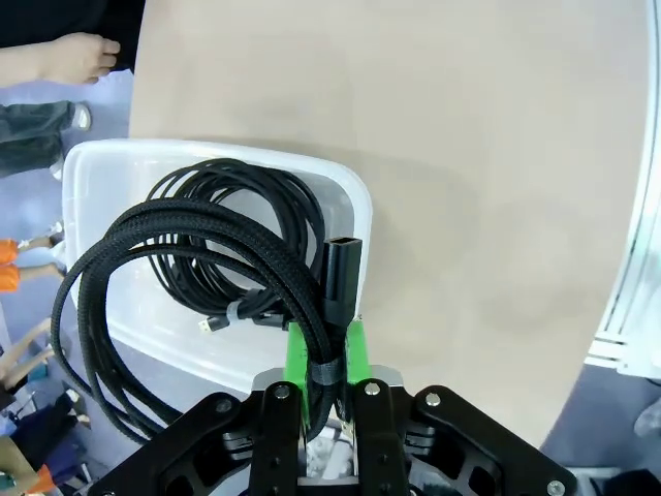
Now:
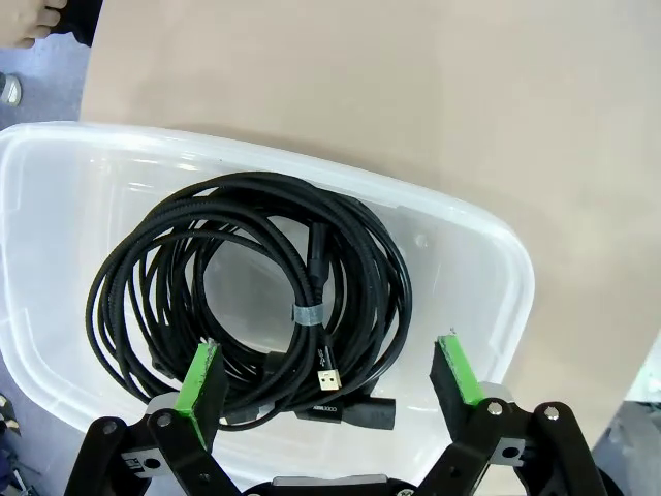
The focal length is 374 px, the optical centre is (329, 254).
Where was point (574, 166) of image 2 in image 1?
[476, 130]
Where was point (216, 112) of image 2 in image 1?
[212, 126]
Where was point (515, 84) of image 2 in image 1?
[412, 73]
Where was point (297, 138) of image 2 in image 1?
[262, 138]
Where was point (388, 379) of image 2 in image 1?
hidden
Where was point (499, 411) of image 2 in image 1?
on the gripper
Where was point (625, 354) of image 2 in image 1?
[575, 305]
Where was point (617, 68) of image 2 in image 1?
[512, 39]
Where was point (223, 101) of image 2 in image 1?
[216, 118]
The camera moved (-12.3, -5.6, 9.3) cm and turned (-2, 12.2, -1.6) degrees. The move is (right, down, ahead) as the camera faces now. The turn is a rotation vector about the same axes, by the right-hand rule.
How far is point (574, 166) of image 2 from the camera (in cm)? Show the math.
In image 1: (476, 130)
Lens distortion: too large to triangulate
Estimated depth: about 24.5 cm
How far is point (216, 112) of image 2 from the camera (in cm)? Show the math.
In image 1: (212, 126)
Lens distortion: too large to triangulate
Estimated depth: about 25.7 cm
